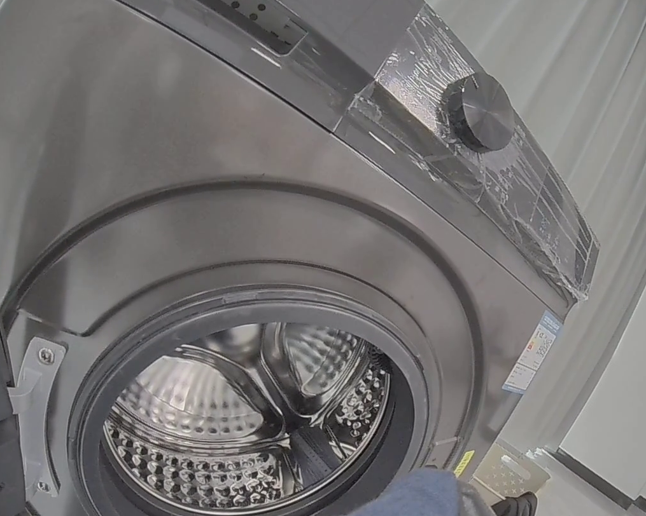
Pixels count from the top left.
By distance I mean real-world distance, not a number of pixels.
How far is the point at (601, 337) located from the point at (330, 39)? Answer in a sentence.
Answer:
I'd say 7.5 ft.
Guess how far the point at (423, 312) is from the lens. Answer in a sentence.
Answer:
The depth is 0.9 ft.
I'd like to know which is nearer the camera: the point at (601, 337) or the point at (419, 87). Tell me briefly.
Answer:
The point at (419, 87).
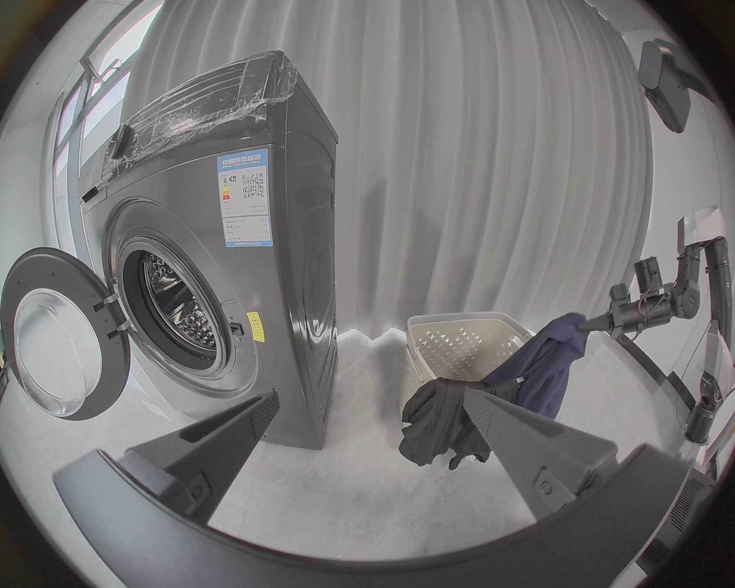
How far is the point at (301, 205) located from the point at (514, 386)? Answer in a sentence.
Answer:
I'd say 1.8 ft.
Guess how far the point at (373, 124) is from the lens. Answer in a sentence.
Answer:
The depth is 1.9 ft.
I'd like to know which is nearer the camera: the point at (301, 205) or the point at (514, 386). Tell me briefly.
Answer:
The point at (301, 205).
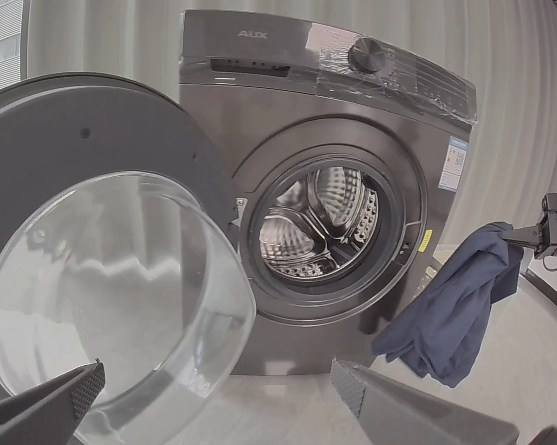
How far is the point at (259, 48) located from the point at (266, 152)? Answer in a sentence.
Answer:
I'd say 0.5 ft.
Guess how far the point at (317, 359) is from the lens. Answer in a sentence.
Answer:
The depth is 2.1 ft.
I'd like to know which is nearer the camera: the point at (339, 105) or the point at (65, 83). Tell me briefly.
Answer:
The point at (65, 83).
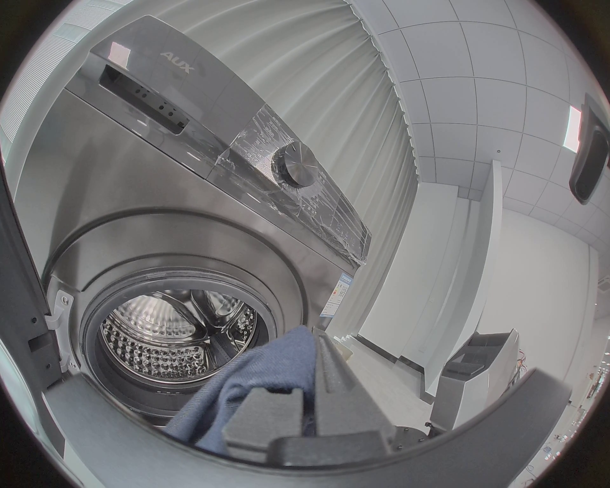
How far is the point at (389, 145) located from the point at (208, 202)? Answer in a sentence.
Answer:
I'd say 6.2 ft.
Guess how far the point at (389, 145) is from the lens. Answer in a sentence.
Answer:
The depth is 4.7 ft.
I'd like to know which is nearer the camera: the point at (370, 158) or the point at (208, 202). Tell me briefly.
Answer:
The point at (208, 202).
